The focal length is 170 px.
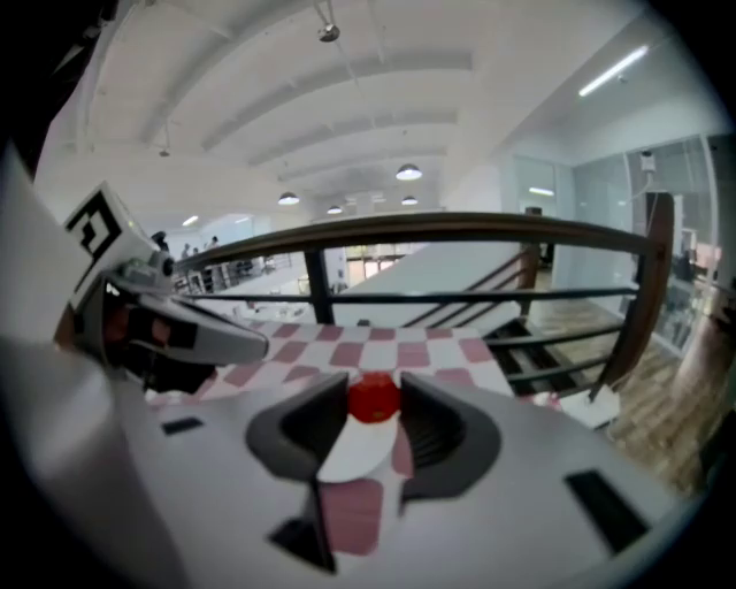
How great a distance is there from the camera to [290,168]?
4195mm

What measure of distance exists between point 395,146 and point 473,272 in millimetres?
4035

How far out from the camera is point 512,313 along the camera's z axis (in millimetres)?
1689

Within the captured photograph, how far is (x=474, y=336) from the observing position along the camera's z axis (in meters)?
0.359

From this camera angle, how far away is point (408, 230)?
421 millimetres

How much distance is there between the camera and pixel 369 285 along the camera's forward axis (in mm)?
2145

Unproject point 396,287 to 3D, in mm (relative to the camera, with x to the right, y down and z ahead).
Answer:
(284, -44, 2062)

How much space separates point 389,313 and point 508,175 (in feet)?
9.431

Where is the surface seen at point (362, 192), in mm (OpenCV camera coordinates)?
(-332, -3355, 5461)

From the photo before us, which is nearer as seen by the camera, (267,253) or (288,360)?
(288,360)

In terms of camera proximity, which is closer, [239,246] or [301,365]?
[301,365]

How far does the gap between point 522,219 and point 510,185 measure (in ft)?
9.412

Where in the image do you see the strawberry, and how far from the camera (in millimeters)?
(374,398), 95 millimeters

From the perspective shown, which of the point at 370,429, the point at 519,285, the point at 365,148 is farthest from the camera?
the point at 365,148

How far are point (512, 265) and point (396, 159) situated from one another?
4.297 meters

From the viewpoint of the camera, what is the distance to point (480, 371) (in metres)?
0.262

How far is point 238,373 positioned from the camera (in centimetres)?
29.0

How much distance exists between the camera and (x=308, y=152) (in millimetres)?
3625
